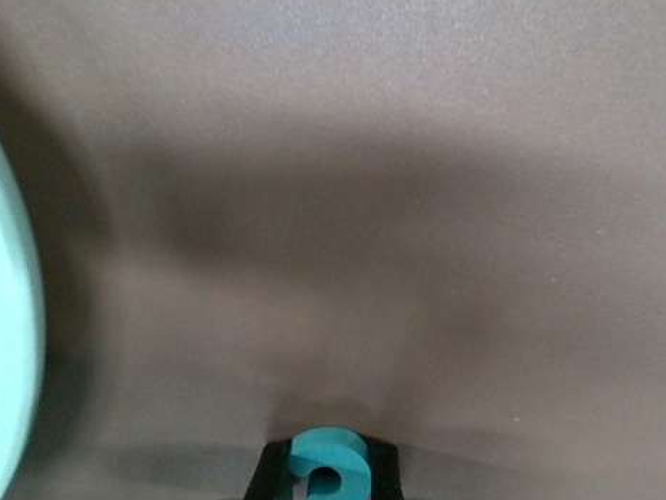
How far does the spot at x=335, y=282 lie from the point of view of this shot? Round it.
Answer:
Roughly 14 cm.
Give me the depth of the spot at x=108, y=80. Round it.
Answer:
Roughly 13 cm from the viewpoint.
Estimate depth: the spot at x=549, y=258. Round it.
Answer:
Close to 14 cm.
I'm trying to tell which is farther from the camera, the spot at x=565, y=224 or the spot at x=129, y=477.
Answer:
It would be the spot at x=129, y=477.
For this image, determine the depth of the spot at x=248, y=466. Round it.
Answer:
Close to 16 cm.
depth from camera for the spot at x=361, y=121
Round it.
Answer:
The camera is 13 cm from the spot at x=361, y=121.
